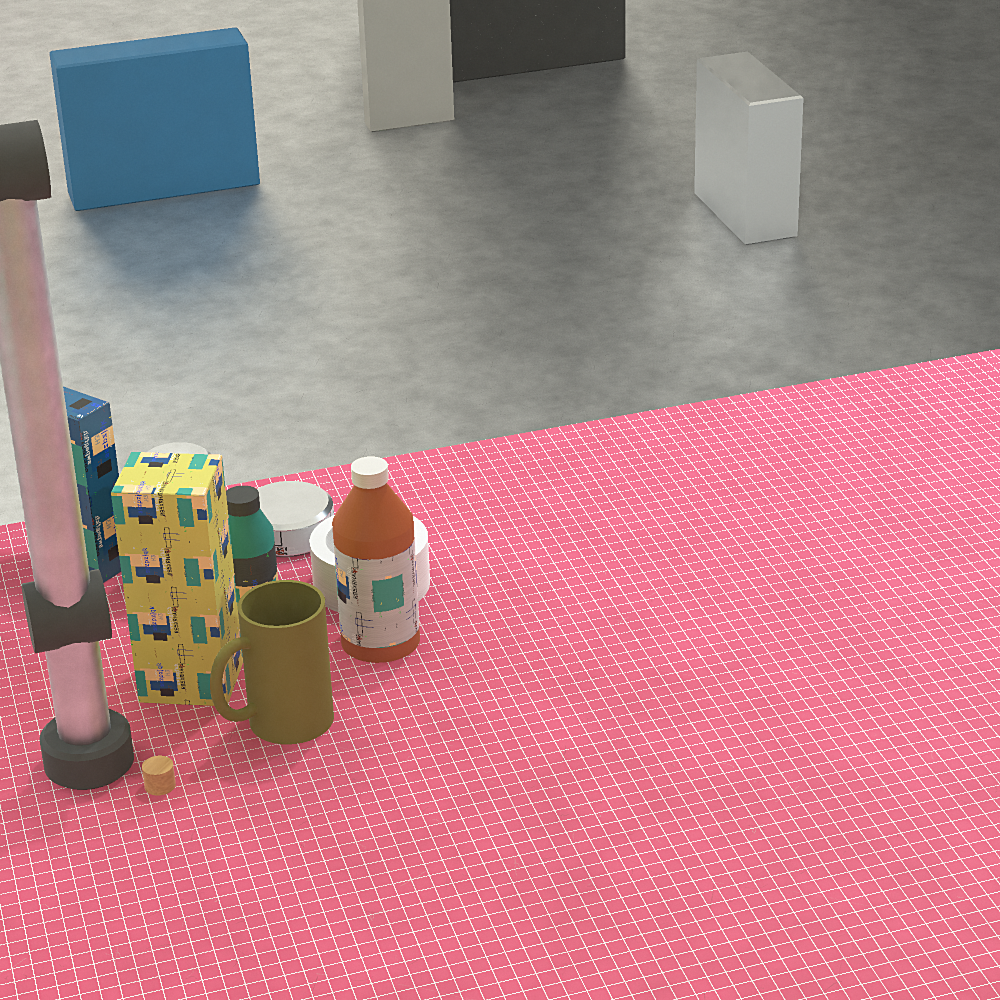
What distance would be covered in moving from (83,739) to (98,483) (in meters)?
0.300

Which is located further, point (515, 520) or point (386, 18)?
point (386, 18)

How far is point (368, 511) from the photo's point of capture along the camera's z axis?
186.8 cm

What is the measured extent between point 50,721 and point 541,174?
273.6cm

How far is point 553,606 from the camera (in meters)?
1.995

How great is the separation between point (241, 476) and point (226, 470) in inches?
1.22

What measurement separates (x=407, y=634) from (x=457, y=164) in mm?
2632

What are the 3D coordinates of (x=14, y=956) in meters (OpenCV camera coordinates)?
(-0.344, 0.324, 1.629)

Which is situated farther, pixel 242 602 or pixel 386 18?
pixel 386 18

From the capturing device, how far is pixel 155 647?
1.857 meters

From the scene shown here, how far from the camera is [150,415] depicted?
3607 millimetres

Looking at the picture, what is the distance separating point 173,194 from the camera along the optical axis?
4339 millimetres

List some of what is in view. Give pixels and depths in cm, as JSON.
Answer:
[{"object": "box", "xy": [176, 574], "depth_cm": 181.8}, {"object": "cylinder", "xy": [158, 775], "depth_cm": 177.3}]

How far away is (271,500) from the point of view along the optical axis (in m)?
2.094

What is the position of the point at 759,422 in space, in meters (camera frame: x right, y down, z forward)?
(0.256, -0.076, 2.266)

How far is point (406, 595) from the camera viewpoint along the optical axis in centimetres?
190.8

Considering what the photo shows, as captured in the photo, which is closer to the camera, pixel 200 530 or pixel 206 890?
pixel 206 890

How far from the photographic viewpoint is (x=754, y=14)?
514.3cm
